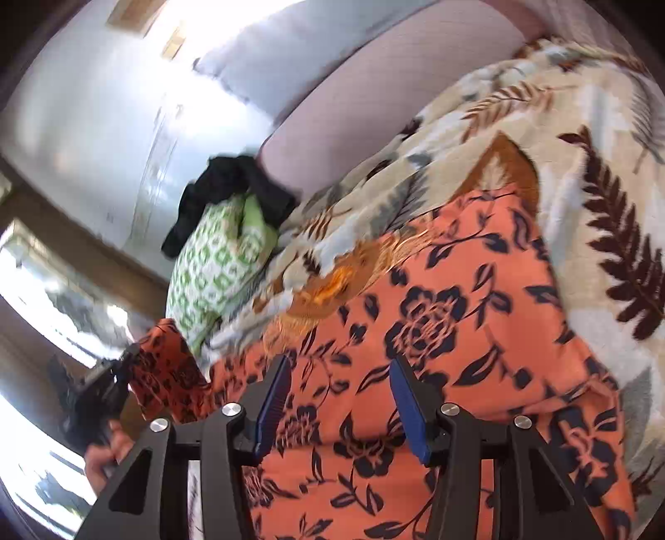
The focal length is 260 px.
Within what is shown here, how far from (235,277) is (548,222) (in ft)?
1.882

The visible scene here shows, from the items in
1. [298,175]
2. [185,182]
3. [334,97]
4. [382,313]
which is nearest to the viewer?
[382,313]

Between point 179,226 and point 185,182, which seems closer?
point 179,226

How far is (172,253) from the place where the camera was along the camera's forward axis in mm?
671

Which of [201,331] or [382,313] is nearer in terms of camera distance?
[382,313]

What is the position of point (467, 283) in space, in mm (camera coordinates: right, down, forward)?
(102, -7, 182)

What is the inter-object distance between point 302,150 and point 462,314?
19.38 inches

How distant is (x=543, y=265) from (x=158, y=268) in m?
1.660

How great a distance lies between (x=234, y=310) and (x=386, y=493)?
1.954ft

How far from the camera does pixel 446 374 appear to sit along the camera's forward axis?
16.0 cm

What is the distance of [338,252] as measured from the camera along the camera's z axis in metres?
0.379

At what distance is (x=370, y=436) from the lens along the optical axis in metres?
0.174

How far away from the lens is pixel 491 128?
0.799 ft

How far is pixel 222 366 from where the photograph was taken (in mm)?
439

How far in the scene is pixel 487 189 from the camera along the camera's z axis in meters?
0.229

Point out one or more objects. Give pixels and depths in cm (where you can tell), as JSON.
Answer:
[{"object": "window", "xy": [50, 290]}, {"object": "leaf-patterned bed cover", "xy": [614, 232]}, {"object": "pale mauve pillow", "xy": [374, 104], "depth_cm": 39.6}]

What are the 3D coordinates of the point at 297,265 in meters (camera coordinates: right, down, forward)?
(-0.071, -0.048, 0.451)

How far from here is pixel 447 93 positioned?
0.330 meters
